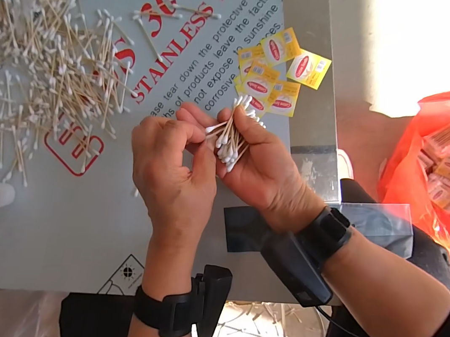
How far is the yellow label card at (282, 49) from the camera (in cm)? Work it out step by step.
Edges: (264, 54), (297, 41)
True size ≈ 4.7 cm
Size in pixels = √((297 - 264)² + (54 - 41)²) = 35 px
Focal length ≈ 240 px
Depth = focal length · true size / size in pixels = 240 · 4.7 / 35 = 32.2 cm
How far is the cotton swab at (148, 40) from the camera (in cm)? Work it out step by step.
Edges: (138, 18), (161, 62)
True size ≈ 7.1 cm
Size in pixels = √((161 - 138)² + (62 - 18)²) = 50 px
Depth = focal length · true size / size in pixels = 240 · 7.1 / 50 = 34.1 cm
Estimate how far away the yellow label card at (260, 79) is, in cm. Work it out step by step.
Edges: (268, 65), (250, 95)
True size ≈ 4.5 cm
Size in pixels = √((268 - 250)² + (95 - 65)²) = 35 px
Depth = focal length · true size / size in pixels = 240 · 4.5 / 35 = 30.9 cm
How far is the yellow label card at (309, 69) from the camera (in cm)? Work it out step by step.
Edges: (292, 61), (324, 75)
True size ≈ 4.5 cm
Size in pixels = √((324 - 292)² + (75 - 61)²) = 35 px
Depth = focal length · true size / size in pixels = 240 · 4.5 / 35 = 30.9 cm
